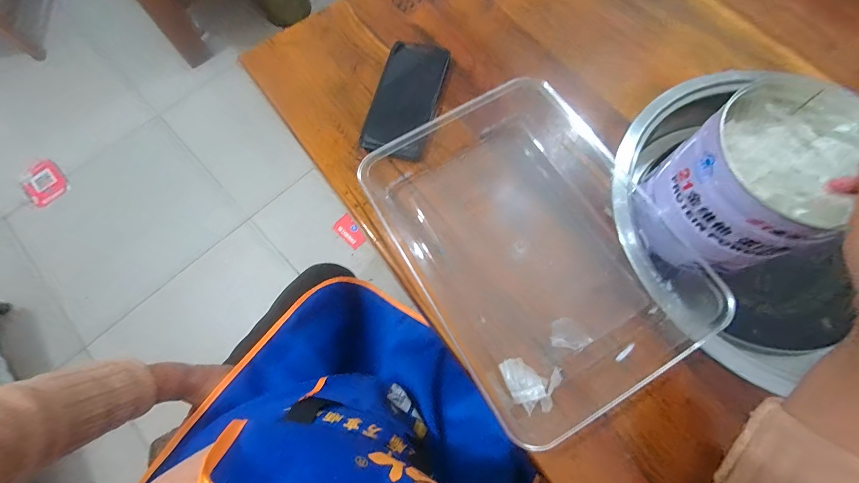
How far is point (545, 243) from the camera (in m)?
0.36
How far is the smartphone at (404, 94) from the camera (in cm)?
45.3
